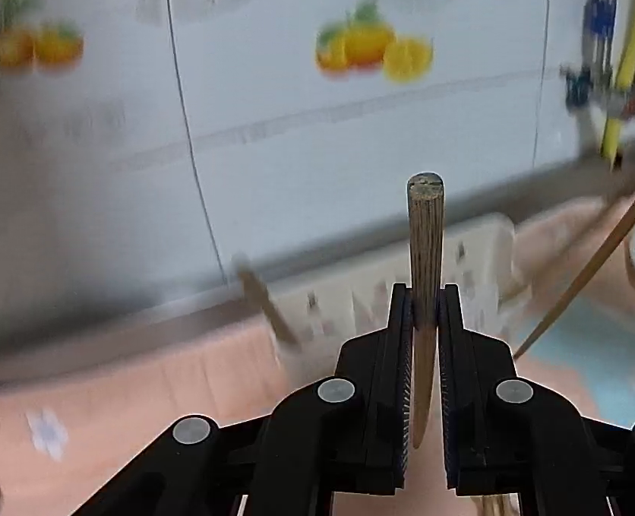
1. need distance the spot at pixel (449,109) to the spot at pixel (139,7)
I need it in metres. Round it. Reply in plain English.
distance from the spot at pixel (449,109) to the spot at pixel (139,7) is roughly 0.26 m
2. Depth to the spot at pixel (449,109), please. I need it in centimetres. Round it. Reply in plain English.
From the lens, the spot at pixel (449,109) is about 37 cm away.
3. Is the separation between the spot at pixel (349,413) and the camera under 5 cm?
no
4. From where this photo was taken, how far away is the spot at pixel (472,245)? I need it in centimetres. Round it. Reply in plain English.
The spot at pixel (472,245) is at a depth of 35 cm.
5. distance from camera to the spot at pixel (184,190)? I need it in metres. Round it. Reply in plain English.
Along the camera's viewing axis, the spot at pixel (184,190) is 0.33 m out.
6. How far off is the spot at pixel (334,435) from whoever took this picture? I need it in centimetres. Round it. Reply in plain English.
The spot at pixel (334,435) has a depth from the camera of 8 cm.
